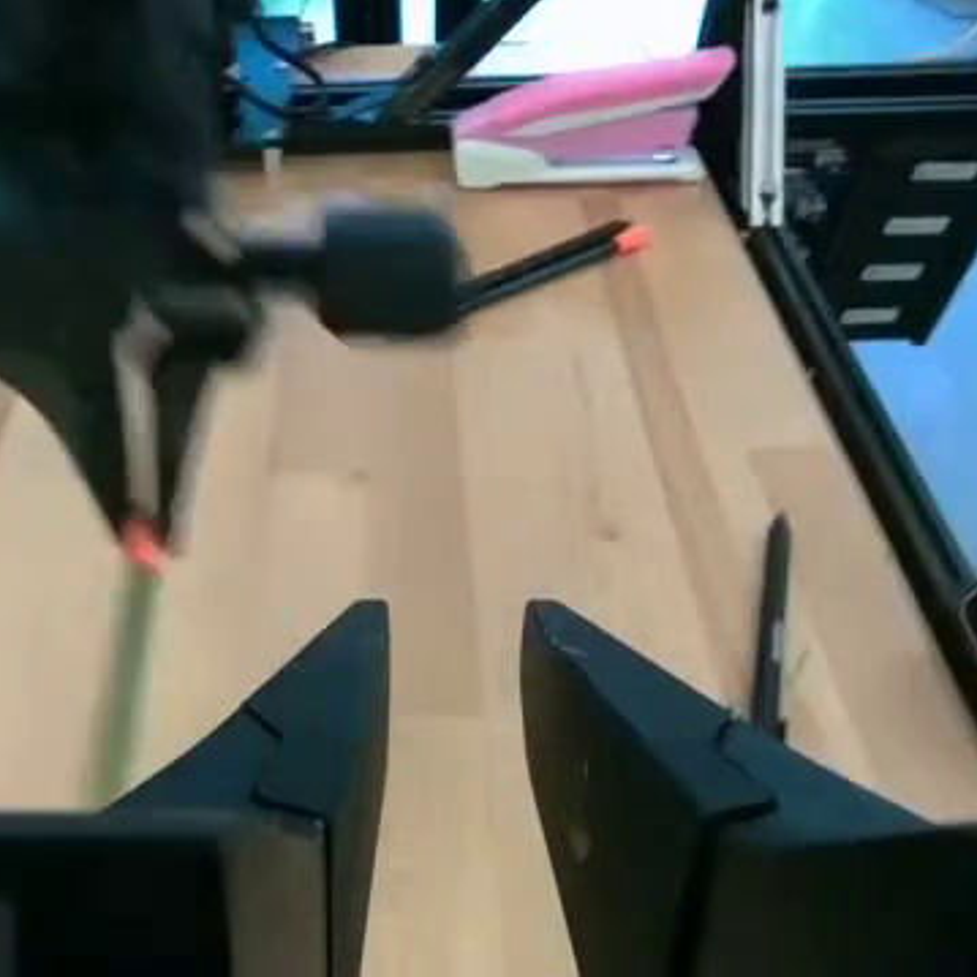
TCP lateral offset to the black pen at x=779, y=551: 166 millimeters right
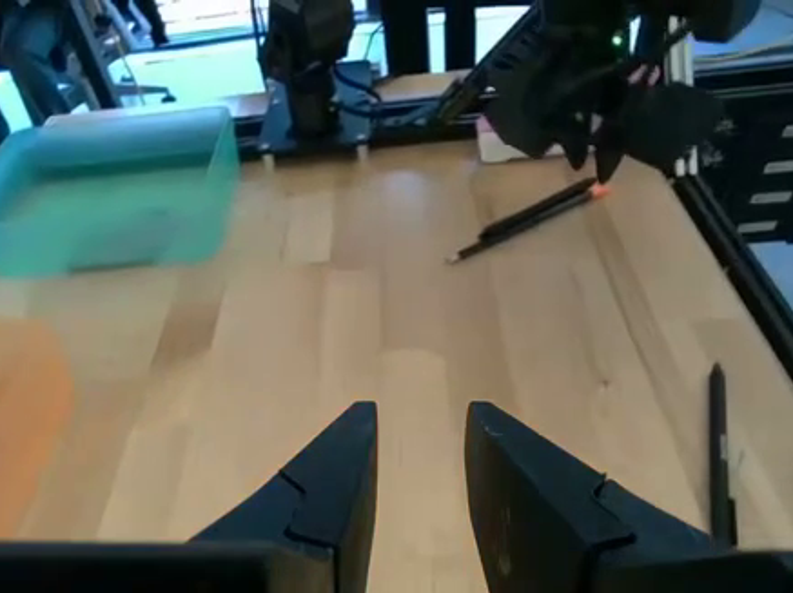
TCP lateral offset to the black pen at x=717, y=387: 226 millimeters right
